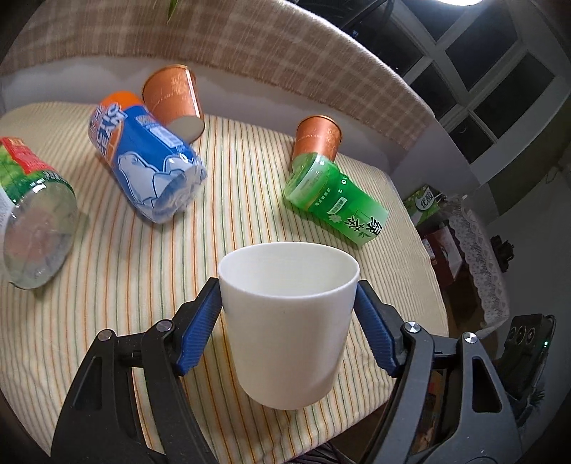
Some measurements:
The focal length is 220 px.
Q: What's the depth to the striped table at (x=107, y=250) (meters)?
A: 0.130 meters.
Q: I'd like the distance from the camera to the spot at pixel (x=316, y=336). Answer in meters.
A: About 0.085 meters.
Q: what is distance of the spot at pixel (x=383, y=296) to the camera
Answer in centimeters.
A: Close to 26.2 centimeters.
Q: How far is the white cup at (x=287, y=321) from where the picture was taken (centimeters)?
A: Around 8.1 centimeters.
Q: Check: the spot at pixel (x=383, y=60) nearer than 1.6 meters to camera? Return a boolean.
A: true
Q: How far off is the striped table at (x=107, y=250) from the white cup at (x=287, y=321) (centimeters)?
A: Roughly 15.1 centimeters.
